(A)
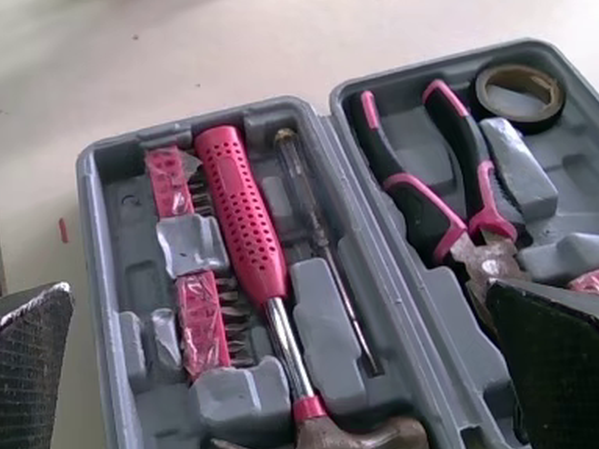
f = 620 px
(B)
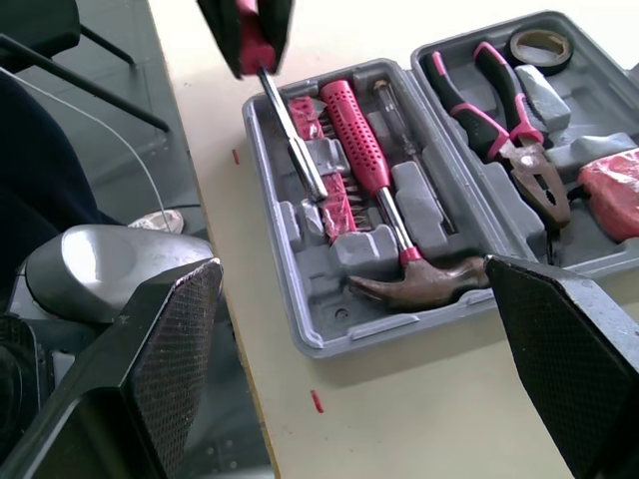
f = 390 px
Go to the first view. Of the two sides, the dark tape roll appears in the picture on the right.
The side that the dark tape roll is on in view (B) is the right.
